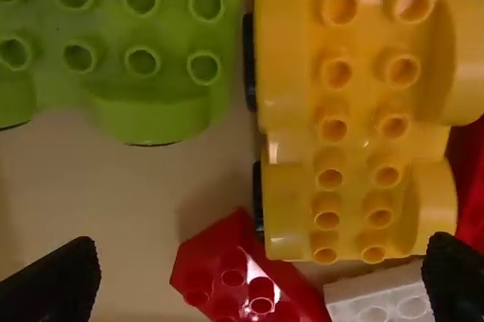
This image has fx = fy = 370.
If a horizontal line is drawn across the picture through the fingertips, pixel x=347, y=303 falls below it.
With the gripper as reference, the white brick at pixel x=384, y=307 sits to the right.
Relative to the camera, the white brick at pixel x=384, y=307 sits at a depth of 5.7 inches.
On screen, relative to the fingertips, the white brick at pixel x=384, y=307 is lower.
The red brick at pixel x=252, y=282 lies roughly 1.9 inches from the fingertips.
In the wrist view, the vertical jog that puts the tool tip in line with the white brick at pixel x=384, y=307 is 2.2 inches down.
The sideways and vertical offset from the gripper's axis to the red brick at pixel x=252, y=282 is 0.1 inches left and 1.6 inches down.
